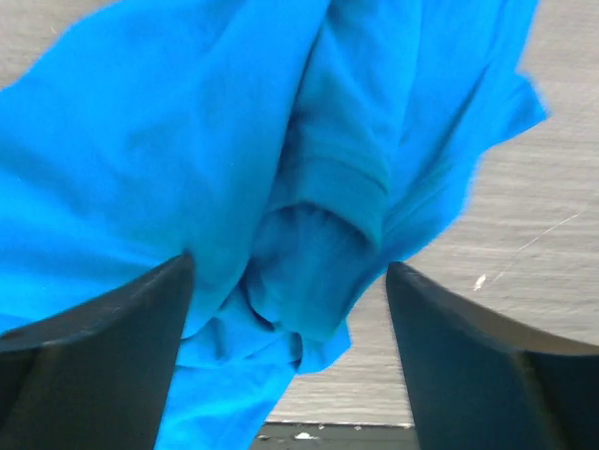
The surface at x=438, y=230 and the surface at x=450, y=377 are eleven centimetres apart.
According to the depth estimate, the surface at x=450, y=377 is nine centimetres from the camera.
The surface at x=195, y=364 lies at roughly nineteen centimetres from the camera.
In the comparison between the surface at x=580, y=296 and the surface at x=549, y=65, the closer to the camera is the surface at x=549, y=65.
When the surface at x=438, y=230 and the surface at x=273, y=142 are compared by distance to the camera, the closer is the surface at x=273, y=142.
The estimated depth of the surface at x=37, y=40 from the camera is seventeen centimetres.
